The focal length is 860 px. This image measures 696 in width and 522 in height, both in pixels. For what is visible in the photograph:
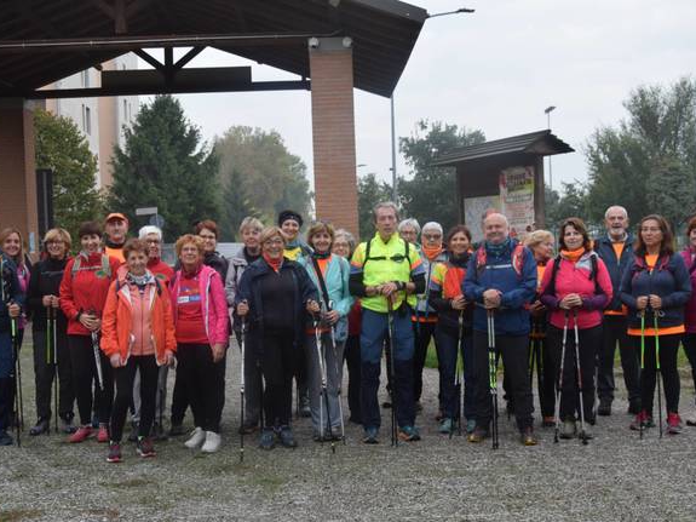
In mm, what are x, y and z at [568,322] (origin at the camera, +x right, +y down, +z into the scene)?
(1930, 541, 7518)

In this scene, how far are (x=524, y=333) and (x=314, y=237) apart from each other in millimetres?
2142

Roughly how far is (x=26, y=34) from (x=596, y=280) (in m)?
12.3

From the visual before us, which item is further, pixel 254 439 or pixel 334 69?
pixel 334 69

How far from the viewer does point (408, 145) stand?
4014 cm

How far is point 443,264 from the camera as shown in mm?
8019

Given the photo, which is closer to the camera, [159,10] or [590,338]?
[590,338]

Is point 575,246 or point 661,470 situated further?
point 575,246

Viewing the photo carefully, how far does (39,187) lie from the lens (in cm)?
1767

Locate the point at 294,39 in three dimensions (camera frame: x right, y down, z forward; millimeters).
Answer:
(-832, -3463, 13434)

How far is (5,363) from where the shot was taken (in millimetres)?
7816

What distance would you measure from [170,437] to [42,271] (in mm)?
1969

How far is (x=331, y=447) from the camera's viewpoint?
291 inches

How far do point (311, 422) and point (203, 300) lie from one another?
199 centimetres

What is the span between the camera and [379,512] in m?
5.40

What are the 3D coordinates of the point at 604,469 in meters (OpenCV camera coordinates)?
(1.90, 1.54, 6.36)

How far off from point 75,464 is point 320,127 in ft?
25.5

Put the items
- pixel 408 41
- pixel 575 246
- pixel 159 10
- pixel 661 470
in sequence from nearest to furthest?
pixel 661 470 < pixel 575 246 < pixel 408 41 < pixel 159 10

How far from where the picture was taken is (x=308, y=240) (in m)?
8.28

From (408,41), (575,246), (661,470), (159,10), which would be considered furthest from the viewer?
(159,10)

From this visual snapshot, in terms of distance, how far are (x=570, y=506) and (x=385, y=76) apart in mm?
11207

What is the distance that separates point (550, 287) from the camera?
760 cm

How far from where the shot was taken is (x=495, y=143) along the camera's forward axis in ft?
46.6
